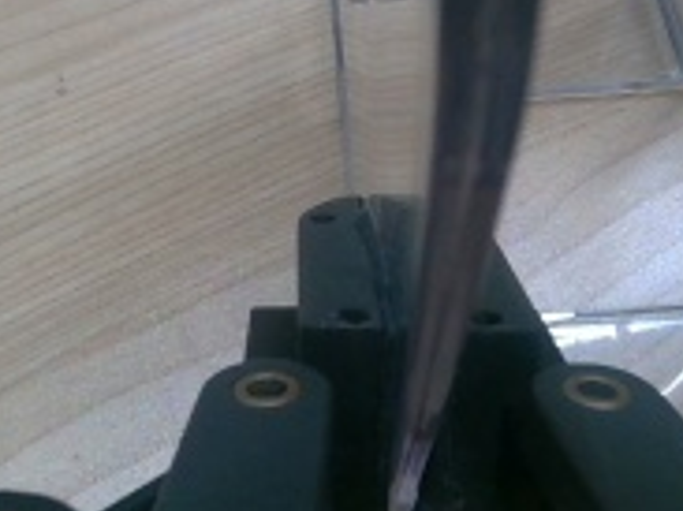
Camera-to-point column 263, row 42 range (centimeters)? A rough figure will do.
20

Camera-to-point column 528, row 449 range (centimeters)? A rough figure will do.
8

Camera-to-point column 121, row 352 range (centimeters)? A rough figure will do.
16

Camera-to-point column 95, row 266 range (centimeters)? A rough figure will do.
17

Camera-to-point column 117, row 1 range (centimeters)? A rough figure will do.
21

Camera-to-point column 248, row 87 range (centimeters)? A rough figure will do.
19

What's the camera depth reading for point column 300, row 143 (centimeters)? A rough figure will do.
19

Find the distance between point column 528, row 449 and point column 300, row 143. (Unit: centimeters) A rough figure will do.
12

